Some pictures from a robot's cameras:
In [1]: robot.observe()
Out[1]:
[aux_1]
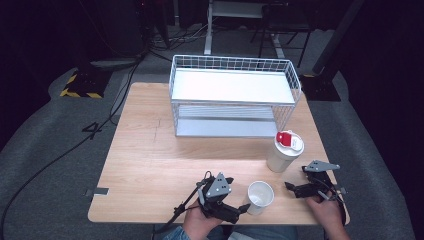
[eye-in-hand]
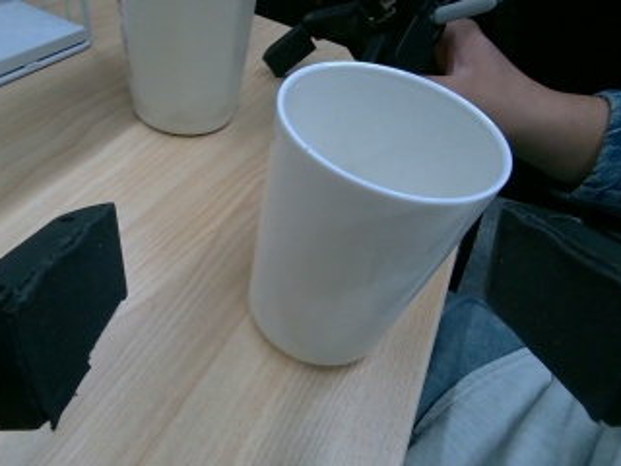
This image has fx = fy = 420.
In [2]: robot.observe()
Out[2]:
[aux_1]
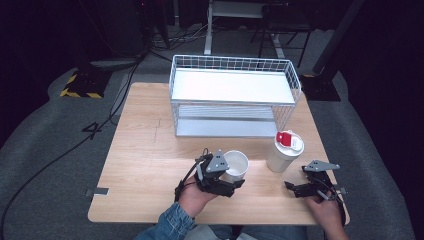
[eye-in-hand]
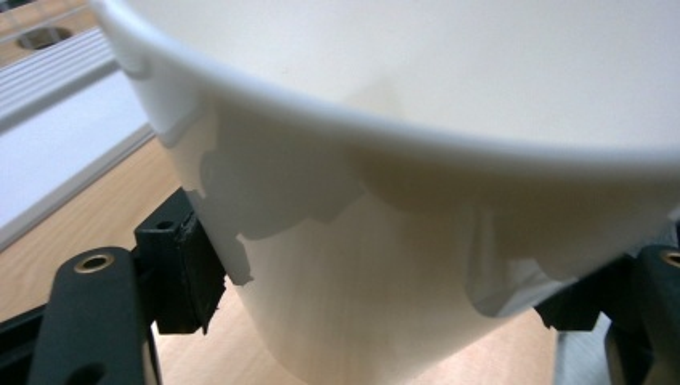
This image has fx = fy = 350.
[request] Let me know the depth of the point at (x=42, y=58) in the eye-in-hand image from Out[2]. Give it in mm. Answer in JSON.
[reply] {"result_mm": 304}
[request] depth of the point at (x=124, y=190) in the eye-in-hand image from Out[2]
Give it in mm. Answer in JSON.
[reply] {"result_mm": 240}
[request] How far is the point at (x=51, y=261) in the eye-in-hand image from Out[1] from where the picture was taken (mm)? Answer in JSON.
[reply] {"result_mm": 70}
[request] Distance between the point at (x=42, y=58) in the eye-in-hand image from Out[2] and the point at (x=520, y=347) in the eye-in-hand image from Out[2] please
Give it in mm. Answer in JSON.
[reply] {"result_mm": 430}
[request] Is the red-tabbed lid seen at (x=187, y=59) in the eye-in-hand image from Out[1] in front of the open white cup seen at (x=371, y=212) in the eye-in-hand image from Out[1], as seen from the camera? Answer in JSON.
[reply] {"result": false}
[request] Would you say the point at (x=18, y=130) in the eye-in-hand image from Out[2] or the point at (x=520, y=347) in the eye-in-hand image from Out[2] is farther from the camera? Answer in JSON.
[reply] {"result": "point at (x=18, y=130) in the eye-in-hand image from Out[2]"}
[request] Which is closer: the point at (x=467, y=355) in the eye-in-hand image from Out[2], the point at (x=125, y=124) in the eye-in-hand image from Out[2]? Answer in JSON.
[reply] {"result": "point at (x=467, y=355) in the eye-in-hand image from Out[2]"}
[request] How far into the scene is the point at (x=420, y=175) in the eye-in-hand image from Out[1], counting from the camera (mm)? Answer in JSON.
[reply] {"result_mm": 163}
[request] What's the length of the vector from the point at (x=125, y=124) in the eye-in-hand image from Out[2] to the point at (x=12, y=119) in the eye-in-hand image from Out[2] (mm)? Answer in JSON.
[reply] {"result_mm": 81}
